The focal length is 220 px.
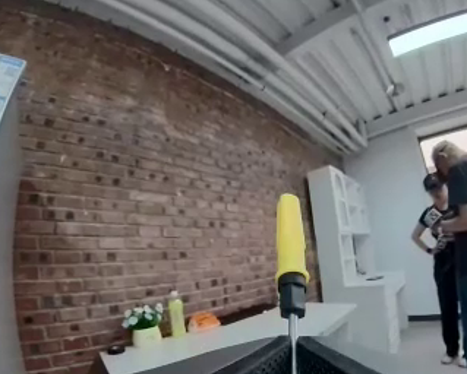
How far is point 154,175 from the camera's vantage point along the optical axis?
1211mm

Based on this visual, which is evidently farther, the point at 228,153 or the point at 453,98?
the point at 453,98

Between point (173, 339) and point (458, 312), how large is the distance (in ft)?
6.675

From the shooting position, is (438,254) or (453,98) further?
(453,98)

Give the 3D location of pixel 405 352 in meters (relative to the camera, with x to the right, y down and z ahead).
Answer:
(1.493, 1.478, 1.243)

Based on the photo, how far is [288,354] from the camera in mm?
83

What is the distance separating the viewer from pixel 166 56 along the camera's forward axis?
148.8 centimetres

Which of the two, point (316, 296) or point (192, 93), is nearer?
point (192, 93)

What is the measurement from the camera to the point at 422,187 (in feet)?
7.004

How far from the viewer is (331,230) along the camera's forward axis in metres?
1.819

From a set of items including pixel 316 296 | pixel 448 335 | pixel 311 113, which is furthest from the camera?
pixel 311 113

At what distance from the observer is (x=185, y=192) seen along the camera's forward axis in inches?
51.11

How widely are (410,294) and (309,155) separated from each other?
214.7 centimetres

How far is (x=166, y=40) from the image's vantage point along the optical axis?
1474mm

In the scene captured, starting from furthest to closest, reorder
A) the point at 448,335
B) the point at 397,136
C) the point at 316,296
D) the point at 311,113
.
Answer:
the point at 397,136, the point at 311,113, the point at 316,296, the point at 448,335

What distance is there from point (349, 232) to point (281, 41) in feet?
6.185

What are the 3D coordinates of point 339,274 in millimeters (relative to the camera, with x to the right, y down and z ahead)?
(904, 751, 1672)

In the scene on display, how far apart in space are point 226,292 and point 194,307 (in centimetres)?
23.1

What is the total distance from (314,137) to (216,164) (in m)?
1.634

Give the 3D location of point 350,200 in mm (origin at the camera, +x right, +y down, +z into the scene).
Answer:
(1230, 118, 2132)

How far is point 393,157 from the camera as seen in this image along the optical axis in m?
2.503

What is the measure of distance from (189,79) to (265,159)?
2.770 feet

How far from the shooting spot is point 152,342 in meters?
0.816
